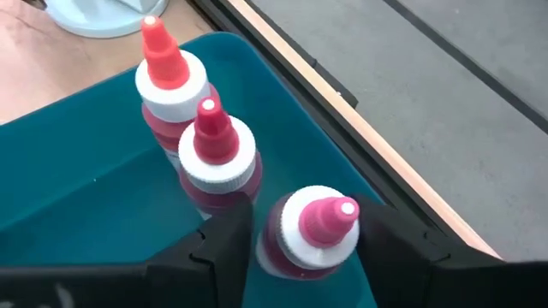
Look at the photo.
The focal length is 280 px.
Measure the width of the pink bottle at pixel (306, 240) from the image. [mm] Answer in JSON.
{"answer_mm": 32}
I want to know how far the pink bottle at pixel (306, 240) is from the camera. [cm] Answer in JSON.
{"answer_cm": 8.6}
